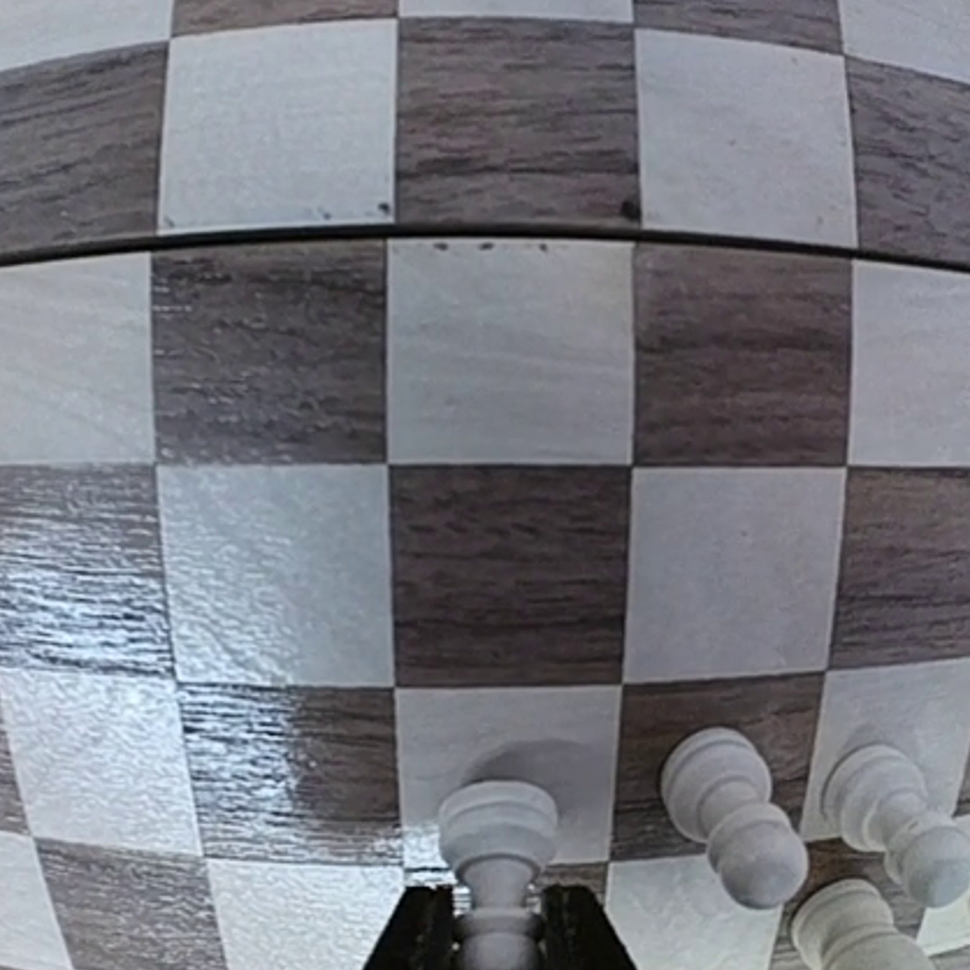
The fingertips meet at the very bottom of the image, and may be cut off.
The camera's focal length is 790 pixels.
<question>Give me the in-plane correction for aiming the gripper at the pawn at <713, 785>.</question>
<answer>2.9 cm to the right and 1.4 cm up</answer>
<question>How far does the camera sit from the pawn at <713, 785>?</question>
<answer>9.7 cm</answer>
